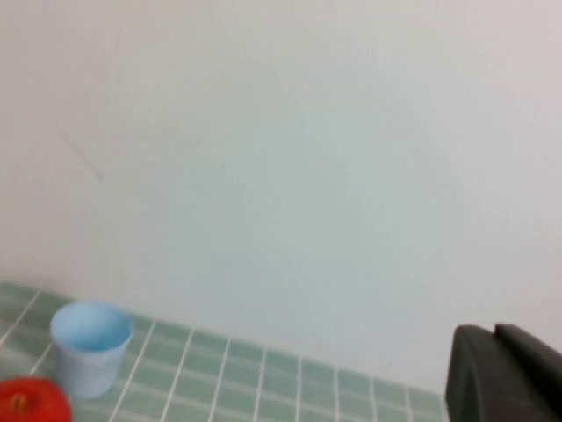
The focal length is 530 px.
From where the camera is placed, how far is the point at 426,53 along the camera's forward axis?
513 mm

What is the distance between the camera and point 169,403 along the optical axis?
1.896ft

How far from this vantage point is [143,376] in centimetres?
59.7

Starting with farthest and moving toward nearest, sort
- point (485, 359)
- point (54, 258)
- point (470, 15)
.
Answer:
point (54, 258) → point (470, 15) → point (485, 359)

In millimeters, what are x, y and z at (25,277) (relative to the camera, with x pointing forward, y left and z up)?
(670, 311, -76)

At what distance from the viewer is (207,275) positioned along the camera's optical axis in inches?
25.52

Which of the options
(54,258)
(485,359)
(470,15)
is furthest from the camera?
(54,258)

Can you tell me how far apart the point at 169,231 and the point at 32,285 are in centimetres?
19.8

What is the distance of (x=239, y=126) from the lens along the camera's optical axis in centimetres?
55.6

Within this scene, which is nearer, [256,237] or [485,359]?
[485,359]

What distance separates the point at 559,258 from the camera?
2.011ft

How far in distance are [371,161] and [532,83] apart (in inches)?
6.75

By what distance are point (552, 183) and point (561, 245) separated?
8.2cm

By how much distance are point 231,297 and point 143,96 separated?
264mm

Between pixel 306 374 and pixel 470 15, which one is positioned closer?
pixel 470 15

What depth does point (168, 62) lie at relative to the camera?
0.534 meters

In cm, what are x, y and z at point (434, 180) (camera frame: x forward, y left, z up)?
(57.2, -17.2, 3.9)

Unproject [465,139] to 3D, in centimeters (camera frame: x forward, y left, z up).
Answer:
(55.0, -19.8, 8.0)

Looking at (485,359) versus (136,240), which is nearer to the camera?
(485,359)

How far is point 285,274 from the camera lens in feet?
2.100

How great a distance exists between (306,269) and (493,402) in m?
0.554

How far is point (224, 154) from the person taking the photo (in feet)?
1.877

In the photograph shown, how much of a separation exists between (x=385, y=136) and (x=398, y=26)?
0.352ft
